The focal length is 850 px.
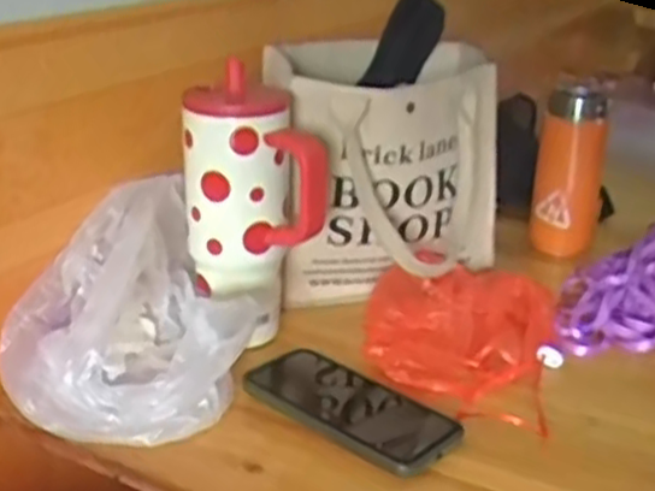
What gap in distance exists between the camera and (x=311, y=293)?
824 millimetres

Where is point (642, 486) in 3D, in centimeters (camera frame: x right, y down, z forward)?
(21.4, 16.4, 57.6)

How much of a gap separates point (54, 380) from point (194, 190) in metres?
0.19

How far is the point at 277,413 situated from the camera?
2.119 feet

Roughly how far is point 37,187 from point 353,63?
0.36 m

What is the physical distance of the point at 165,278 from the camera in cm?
71.3

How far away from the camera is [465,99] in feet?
2.60

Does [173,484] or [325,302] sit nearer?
[173,484]

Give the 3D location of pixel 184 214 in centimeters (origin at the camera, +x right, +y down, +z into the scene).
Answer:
(-12.5, -2.7, 74.1)

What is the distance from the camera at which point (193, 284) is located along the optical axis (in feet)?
2.41

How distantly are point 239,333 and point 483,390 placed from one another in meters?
0.22

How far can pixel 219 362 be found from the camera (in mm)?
591

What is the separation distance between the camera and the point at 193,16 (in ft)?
2.46

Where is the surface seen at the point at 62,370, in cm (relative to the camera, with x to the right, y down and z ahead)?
(-19.1, 8.9, 61.0)

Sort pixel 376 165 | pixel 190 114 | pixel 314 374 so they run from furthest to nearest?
1. pixel 314 374
2. pixel 376 165
3. pixel 190 114

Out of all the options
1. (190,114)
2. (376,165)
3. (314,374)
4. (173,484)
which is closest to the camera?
(173,484)

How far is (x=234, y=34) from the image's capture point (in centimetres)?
78.7

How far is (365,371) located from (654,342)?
10.32 inches

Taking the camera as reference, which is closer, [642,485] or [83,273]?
[642,485]

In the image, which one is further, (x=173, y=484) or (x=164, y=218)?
(x=164, y=218)

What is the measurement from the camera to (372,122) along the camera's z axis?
725 mm

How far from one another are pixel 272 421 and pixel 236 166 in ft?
0.66

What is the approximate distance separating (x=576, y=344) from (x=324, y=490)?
0.964 ft
